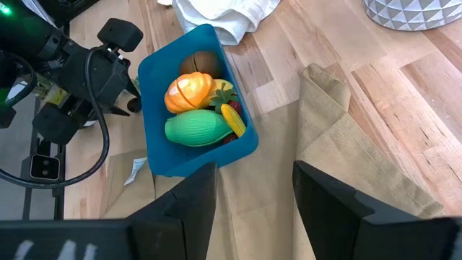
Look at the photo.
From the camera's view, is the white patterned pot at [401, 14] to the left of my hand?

No.

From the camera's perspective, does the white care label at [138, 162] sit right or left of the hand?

Left.

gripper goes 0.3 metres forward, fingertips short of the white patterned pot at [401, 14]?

No.

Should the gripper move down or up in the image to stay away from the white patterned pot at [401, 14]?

Down.

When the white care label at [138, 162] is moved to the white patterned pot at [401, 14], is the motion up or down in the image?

Up.

